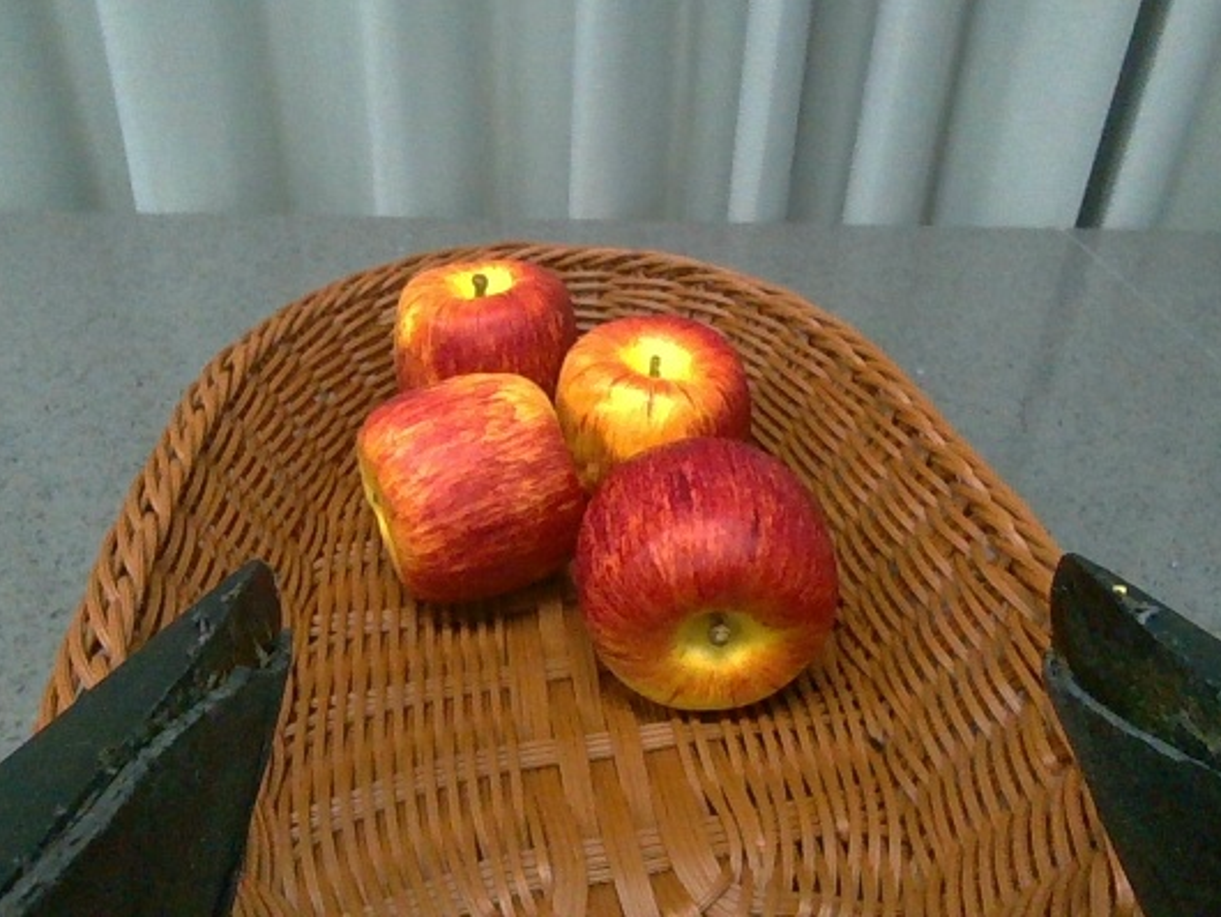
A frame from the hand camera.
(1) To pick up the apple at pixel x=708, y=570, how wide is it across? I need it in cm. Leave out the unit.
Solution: 6.5
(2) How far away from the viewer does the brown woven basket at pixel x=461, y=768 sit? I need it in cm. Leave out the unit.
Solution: 24.0
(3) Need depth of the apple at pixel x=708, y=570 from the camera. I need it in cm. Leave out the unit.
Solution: 22.0
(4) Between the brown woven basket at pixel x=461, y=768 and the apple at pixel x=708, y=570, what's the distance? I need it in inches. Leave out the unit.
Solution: 3.4
